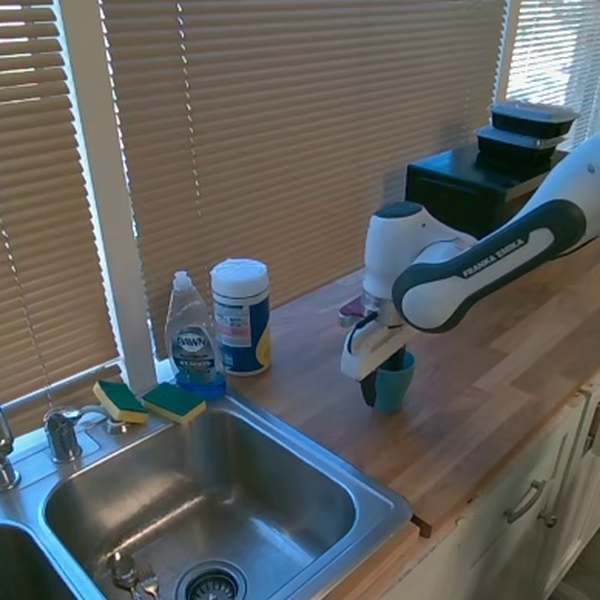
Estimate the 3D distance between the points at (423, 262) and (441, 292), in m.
0.06
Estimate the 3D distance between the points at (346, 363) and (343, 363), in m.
0.006
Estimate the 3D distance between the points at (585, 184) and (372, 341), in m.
0.37
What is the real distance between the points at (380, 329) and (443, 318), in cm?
16.3
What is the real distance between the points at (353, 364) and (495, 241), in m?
0.30
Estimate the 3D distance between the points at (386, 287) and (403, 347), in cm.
17.3
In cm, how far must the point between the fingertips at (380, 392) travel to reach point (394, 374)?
4.2
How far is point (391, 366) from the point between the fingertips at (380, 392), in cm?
5.0
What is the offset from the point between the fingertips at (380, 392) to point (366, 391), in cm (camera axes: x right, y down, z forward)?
-3.1, -0.7, -5.2
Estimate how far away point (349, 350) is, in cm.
94.0
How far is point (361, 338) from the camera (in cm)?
93.3
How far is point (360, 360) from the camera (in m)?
0.94
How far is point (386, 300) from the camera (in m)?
0.93
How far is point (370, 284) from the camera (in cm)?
93.6
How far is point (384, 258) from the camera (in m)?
0.89
